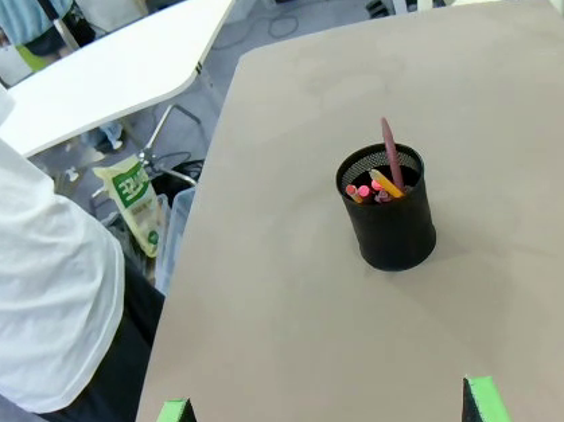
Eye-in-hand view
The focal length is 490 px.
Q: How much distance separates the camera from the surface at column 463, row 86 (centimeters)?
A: Roughly 64.4 centimetres.
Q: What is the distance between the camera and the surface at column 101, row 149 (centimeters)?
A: Roughly 321.8 centimetres from the viewpoint.
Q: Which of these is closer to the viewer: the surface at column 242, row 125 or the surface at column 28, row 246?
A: The surface at column 28, row 246.
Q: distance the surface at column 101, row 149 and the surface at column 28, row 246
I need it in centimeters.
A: Approximately 281.6 centimetres.
